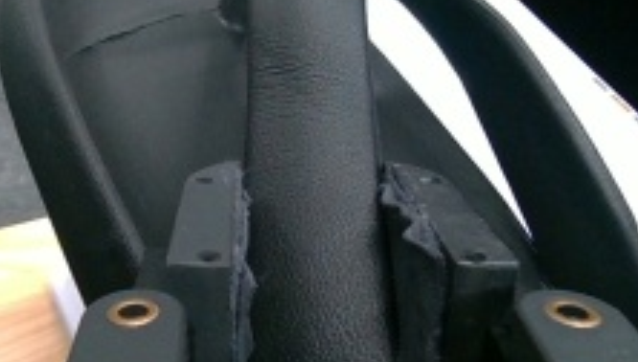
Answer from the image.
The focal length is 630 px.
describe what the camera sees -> A close-up of a black, leather-textured strip running up the middle, with a dark block on each side that has small holes and ragged-looking inner edges. Curved black bands run along the left and right over a smooth black surface. There's a bright white area behind on the right and a bit of light wood at the lower left.
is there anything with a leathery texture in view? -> Yes, there is.
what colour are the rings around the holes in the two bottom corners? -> Brass or gold
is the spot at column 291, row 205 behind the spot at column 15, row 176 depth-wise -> No.
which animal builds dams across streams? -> A beaver
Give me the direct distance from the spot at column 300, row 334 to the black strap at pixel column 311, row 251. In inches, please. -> Roughly 0.5 inches in a straight line.
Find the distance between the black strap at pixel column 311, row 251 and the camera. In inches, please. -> Roughly 3.8 inches.
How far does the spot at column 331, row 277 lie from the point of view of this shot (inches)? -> I'd estimate 3.7 inches.
